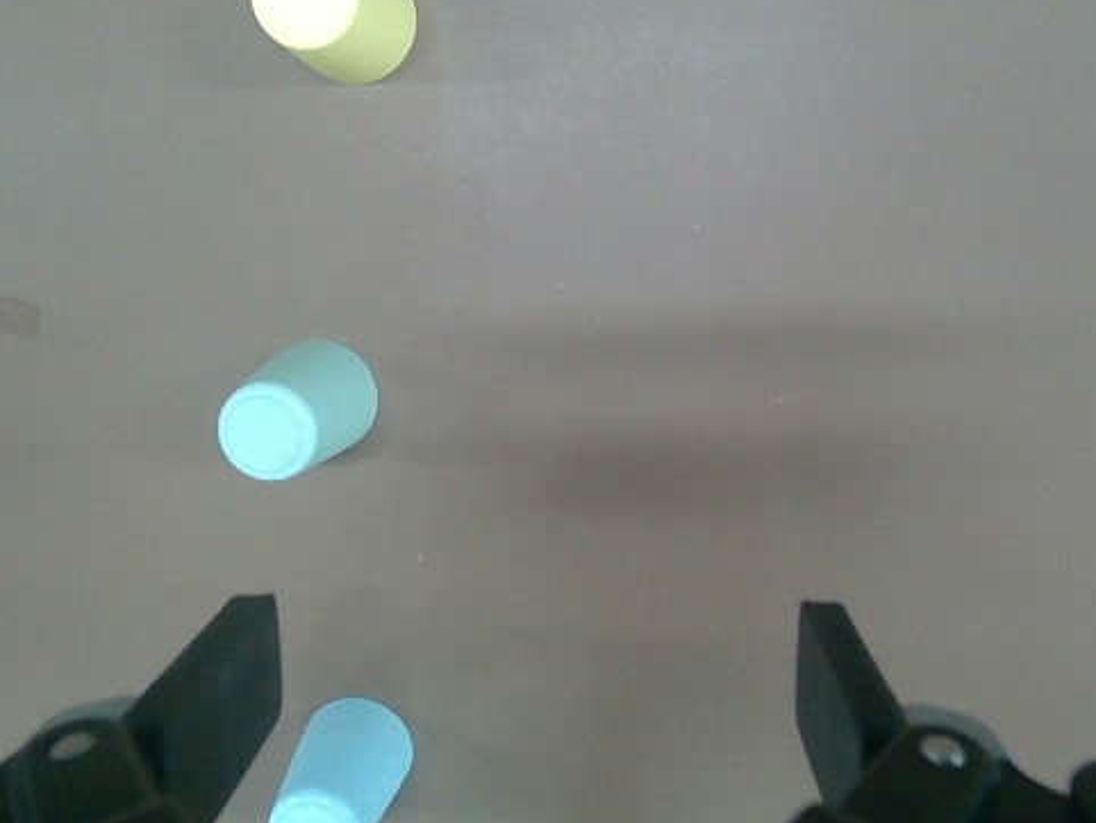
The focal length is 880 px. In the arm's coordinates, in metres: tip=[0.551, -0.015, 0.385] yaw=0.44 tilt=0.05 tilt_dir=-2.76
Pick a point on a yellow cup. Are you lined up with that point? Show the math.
Yellow cup: pixel (330, 3)
Spot straight below the gripper: (615, 327)
Error right in the picture ~ -0.140 m
Error up in the picture ~ 0.180 m
Picture right, in the arm's axes = (cos(yaw), sin(yaw)) = (cos(0.44), sin(0.44)) = (0.905, 0.426)
Picture up, in the arm's axes = (-sin(yaw), cos(yaw)) = (-0.426, 0.905)
Move = error right * picture right + error up * picture up = -0.140 * (0.905, 0.426) + 0.180 * (-0.426, 0.905) = (-0.203, 0.103) m
New position = tip + move = (0.551, -0.015) + (-0.203, 0.103) = (0.348, 0.088) m
Length of the move = sqrt((-0.203)**2 + 0.103**2) = 0.228 m
Lined up (within 0.02 m)? 0.228 >= 0.02, so no
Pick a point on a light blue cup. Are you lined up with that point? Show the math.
Light blue cup: pixel (310, 401)
Spot straight below the gripper: (615, 327)
Error right in the picture ~ -0.166 m
Error up in the picture ~ -0.030 m
Picture right, in the arm's axes = (cos(yaw), sin(yaw)) = (cos(0.44), sin(0.44)) = (0.905, 0.426)
Picture up, in the arm's axes = (-sin(yaw), cos(yaw)) = (-0.426, 0.905)
Move = error right * picture right + error up * picture up = -0.166 * (0.905, 0.426) + (-0.030) * (-0.426, 0.905) = (-0.137, -0.098) m
New position = tip + move = (0.551, -0.015) + (-0.137, -0.098) = (0.414, -0.113) m
Length of the move = sqrt((-0.137)**2 + (-0.098)**2) = 0.168 m
Lined up (within 0.02 m)? 0.168 >= 0.02, so no
